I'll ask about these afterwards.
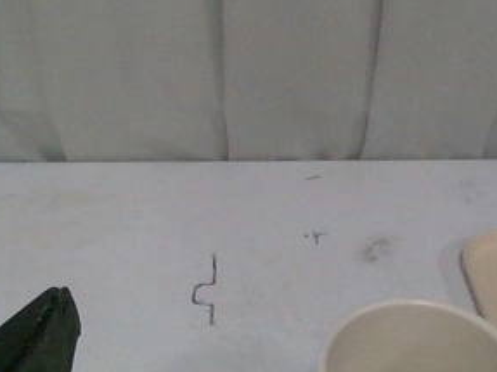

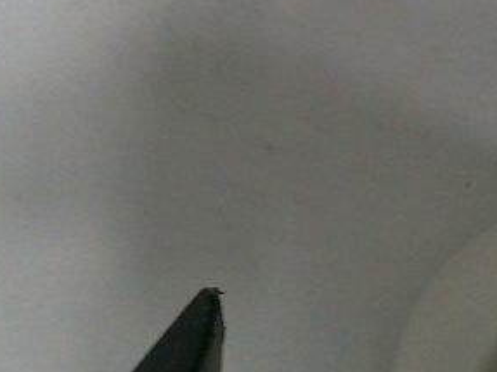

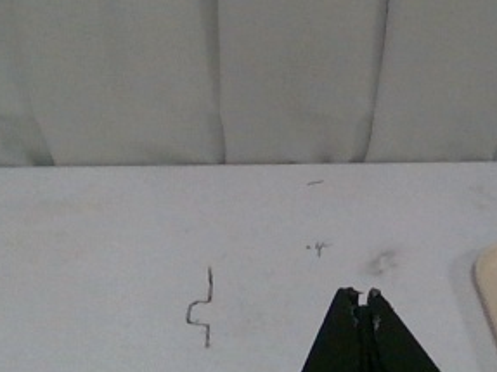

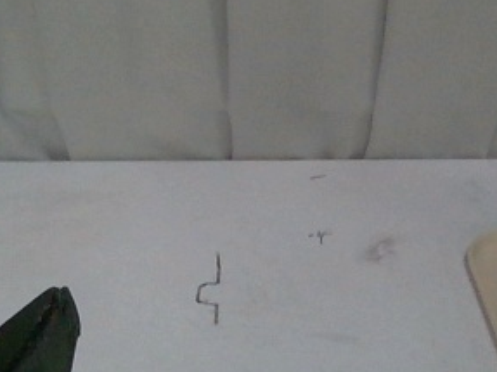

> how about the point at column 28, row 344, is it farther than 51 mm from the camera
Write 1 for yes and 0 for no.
1
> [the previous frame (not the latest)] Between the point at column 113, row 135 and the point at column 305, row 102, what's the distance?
157 mm.
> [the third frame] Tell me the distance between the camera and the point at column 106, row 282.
476 mm.
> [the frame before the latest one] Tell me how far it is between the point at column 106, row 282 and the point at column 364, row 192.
211 mm.
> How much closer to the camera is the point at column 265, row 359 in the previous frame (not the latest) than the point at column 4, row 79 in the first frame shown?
151 mm.
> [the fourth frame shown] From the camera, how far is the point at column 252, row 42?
523 mm.
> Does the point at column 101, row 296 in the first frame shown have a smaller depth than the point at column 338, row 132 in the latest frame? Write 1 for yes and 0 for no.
1
